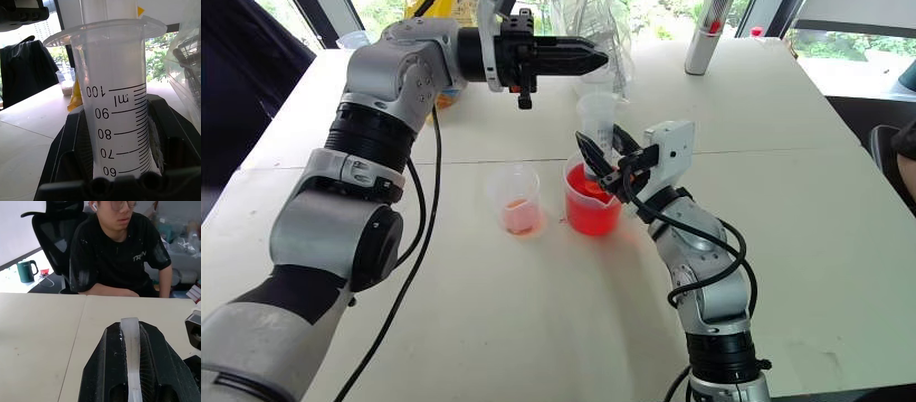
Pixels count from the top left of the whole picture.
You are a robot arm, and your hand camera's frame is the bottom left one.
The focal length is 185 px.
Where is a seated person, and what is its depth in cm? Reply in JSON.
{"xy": [117, 252], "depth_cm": 84.8}
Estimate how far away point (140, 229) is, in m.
0.844
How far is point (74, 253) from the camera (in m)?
0.829
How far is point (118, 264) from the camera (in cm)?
87.0
